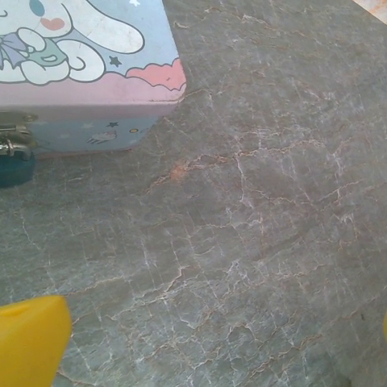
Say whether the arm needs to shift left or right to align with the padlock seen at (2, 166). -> Left
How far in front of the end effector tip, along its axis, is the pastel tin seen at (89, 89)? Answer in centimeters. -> 7.7 centimeters
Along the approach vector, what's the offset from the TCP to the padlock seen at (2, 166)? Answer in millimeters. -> 75 millimeters
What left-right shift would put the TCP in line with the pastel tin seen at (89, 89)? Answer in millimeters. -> 62 millimeters left
